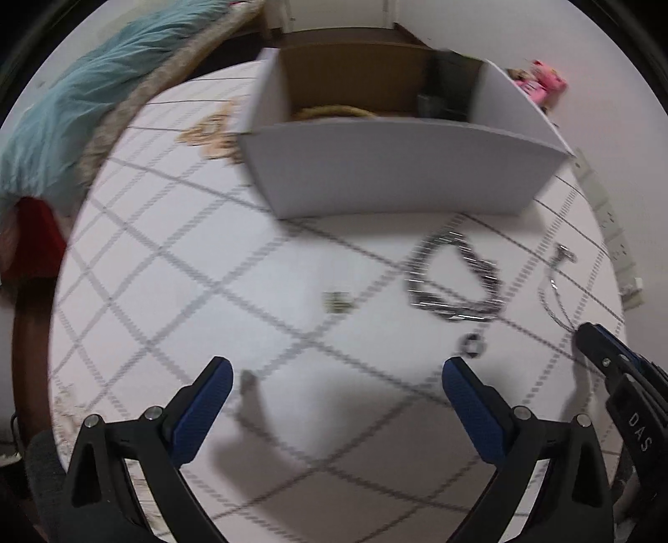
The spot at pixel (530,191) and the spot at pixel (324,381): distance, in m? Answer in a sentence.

The real-world distance between the spot at pixel (530,191) and the spot at pixel (324,381) is approximately 0.170 m.

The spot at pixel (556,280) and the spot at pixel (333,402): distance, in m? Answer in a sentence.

The real-world distance between the spot at pixel (556,280) and the spot at pixel (333,402) is approximately 0.172 m.

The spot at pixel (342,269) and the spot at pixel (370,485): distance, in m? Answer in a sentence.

The real-world distance between the spot at pixel (342,269) and the spot at pixel (370,485) is approximately 0.121 m.

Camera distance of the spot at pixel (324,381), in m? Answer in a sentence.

Relative to the camera, the spot at pixel (324,381) sits at a depth of 0.123 m.

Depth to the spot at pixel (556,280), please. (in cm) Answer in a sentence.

The spot at pixel (556,280) is at a depth of 13.4 cm.

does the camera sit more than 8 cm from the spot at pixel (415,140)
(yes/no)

yes

